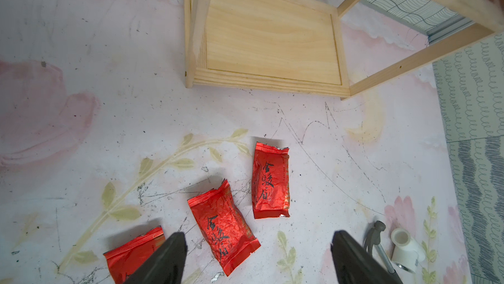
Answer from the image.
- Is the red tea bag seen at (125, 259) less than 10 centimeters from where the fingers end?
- No.
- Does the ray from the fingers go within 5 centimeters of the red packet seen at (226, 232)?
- No.
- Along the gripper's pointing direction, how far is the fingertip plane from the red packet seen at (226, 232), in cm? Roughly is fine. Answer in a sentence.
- The approach-axis offset between the TCP and the red packet seen at (226, 232) is 9 centimeters.
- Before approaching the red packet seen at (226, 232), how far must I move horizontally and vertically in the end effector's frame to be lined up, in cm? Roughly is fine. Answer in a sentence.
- Aligning the claw with the red packet seen at (226, 232) in the gripper frame takes 4 centimeters left and 11 centimeters down.
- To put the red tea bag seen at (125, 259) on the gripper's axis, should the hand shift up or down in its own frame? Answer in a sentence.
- In the end effector's frame, pointing straight at the red tea bag seen at (125, 259) requires the gripper to move down.
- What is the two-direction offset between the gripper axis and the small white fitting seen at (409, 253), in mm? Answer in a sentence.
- The alignment correction needed for the small white fitting seen at (409, 253) in the end effector's frame is 281 millimeters right and 252 millimeters down.
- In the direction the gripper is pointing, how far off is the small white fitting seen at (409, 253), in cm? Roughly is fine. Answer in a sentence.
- The fingertips would come level with the small white fitting seen at (409, 253) after a forward move of 16 centimeters.
